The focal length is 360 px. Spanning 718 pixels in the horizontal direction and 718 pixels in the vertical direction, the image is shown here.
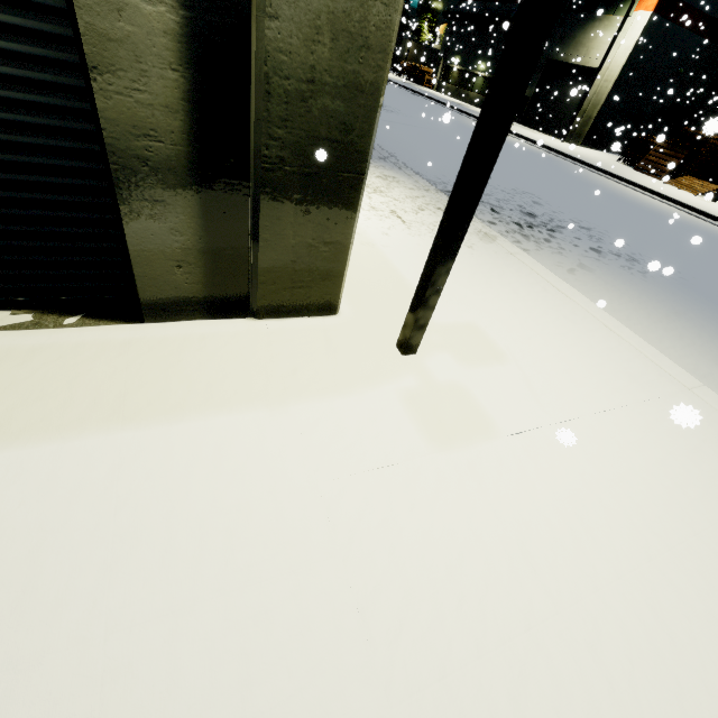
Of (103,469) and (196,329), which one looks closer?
(103,469)

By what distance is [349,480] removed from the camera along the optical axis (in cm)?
265

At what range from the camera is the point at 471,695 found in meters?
1.88

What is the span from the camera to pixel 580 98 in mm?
27016

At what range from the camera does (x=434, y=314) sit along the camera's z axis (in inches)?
183

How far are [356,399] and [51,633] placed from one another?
2.31 metres

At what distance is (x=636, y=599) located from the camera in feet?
8.05

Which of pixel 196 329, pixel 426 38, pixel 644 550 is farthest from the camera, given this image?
pixel 426 38

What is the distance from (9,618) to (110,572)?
41cm

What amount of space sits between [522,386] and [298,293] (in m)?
2.62

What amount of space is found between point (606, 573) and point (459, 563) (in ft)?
3.64

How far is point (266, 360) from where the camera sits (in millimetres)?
3395

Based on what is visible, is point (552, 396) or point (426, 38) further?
point (426, 38)

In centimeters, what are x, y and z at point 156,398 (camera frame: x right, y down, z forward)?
(-159, 31, 283)

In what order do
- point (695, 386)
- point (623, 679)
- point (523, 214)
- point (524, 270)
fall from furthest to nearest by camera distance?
1. point (523, 214)
2. point (524, 270)
3. point (695, 386)
4. point (623, 679)

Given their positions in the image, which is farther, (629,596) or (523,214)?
(523,214)

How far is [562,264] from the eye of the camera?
7914 mm

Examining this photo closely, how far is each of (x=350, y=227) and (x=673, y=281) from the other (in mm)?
9307

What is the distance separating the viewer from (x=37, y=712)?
1537mm

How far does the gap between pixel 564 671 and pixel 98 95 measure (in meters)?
4.58

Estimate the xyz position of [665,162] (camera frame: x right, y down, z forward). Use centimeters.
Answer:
(1843, -1183, 2156)

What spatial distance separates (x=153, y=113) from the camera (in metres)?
2.54

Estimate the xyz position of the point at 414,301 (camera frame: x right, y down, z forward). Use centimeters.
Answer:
(55, -57, 356)
